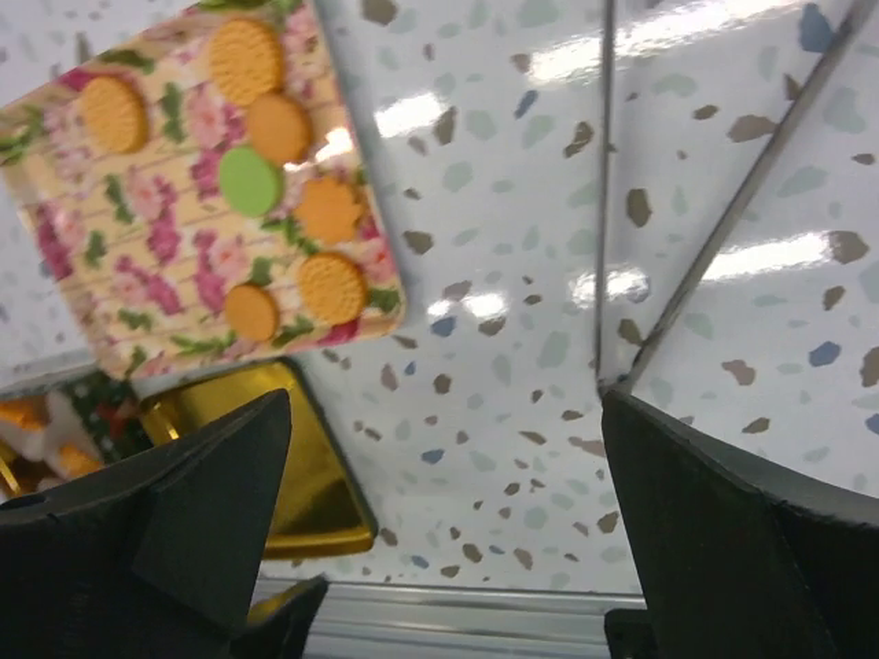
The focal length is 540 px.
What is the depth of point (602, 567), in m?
0.381
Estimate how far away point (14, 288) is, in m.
0.471
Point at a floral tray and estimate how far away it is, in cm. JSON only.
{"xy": [144, 247], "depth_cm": 39.9}
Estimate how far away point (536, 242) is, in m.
0.309
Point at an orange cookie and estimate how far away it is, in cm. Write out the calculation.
Position in the image: (331, 282)
Edges: (320, 253), (344, 323)
Apparent size = √((344 − 320)² + (323 − 253)²) = 74 px
True size ≈ 4.7 cm
Distance from the camera = focal length × true size ÷ apparent size = 540 × 4.7 ÷ 74 = 34.3 cm
